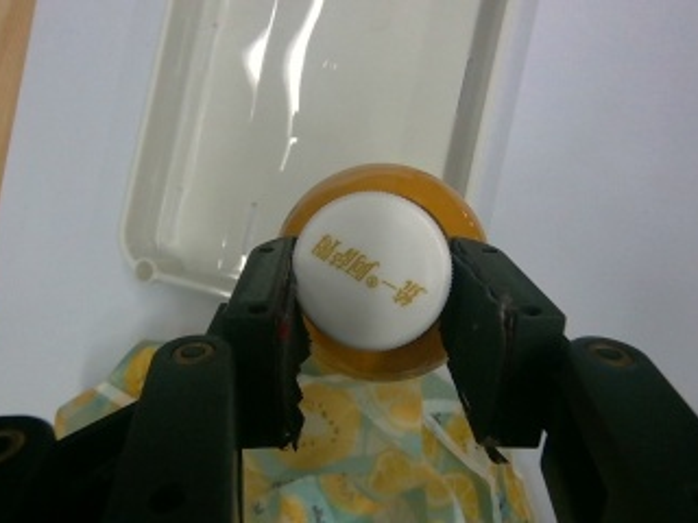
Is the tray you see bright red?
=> No, the tray is white or off-white.
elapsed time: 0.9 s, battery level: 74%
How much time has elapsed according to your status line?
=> 0.9 s
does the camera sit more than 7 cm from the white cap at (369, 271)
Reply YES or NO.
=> YES.
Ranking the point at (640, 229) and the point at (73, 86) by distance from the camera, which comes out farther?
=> point at (73, 86)
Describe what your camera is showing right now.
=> Two dark gripper jaws are on either side of an orange-brown bottle with a white lid, with a pale tray and a lemon-patterned item nearby on a white surface.
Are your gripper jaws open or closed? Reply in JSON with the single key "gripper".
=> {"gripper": "open"}
